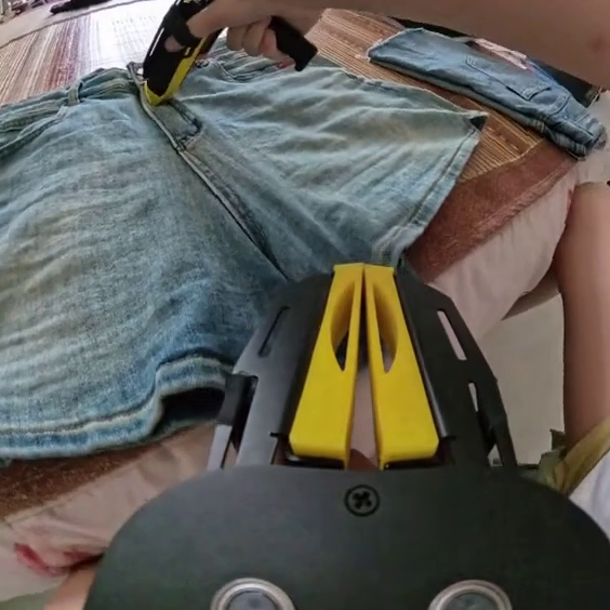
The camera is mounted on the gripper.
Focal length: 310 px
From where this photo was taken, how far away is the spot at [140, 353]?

26.0 centimeters

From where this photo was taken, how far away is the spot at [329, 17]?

84.7 centimeters

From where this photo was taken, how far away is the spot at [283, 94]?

48.3 centimeters

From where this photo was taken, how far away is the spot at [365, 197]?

37.0 centimeters

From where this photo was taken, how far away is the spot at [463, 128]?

48.1 centimeters

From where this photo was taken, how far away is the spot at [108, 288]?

28.5 centimeters

